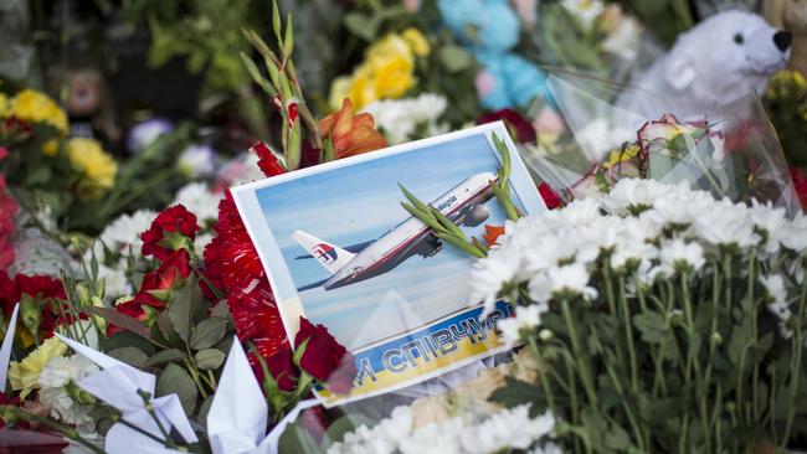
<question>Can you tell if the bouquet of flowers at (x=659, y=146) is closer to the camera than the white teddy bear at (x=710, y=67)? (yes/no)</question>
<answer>Yes</answer>
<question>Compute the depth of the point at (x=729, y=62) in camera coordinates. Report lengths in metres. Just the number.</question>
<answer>1.955</answer>
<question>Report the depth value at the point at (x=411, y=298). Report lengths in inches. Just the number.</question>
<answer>46.5</answer>
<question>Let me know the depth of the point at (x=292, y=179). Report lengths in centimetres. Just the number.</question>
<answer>122.6</answer>
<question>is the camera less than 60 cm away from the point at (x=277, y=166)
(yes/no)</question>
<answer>No</answer>
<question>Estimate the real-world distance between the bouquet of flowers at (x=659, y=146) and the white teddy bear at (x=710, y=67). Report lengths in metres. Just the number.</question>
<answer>0.752</answer>
